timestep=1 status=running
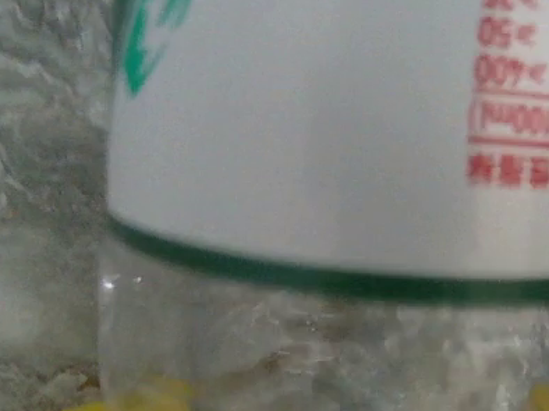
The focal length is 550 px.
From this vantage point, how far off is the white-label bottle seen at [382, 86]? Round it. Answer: The white-label bottle seen at [382, 86] sits about 5 cm away.
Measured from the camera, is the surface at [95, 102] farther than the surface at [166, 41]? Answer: yes
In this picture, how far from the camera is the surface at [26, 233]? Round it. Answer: 9 cm or so.
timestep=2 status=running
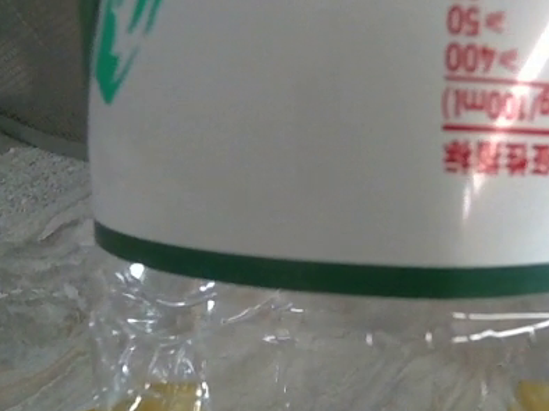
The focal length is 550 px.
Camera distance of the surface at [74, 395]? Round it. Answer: I'd estimate 26 cm.
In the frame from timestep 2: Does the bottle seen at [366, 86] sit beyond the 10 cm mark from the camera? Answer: no
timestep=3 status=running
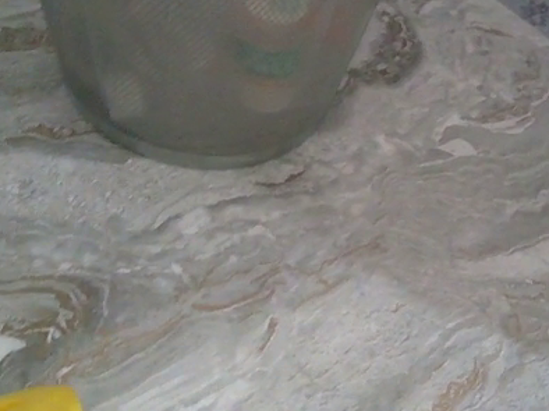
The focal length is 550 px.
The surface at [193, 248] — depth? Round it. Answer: 37 cm from the camera.
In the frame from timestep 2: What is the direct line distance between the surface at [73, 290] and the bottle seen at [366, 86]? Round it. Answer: Roughly 27 cm in a straight line.
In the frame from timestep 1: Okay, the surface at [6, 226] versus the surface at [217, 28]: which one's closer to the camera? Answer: It's the surface at [217, 28].
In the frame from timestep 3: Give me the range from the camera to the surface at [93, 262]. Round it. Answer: 35 cm from the camera.
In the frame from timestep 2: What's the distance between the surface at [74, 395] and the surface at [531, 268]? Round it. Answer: Close to 25 cm.
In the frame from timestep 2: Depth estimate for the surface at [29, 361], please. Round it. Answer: 27 cm from the camera.
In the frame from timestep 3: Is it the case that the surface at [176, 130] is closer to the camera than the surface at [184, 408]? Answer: no
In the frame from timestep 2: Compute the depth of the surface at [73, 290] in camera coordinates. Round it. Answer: Its depth is about 29 cm.
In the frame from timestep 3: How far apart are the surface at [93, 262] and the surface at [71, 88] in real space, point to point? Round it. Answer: Estimated: 13 cm.
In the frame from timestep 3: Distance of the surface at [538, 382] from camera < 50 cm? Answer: yes
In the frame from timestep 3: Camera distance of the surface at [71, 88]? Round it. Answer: Maybe 40 cm.
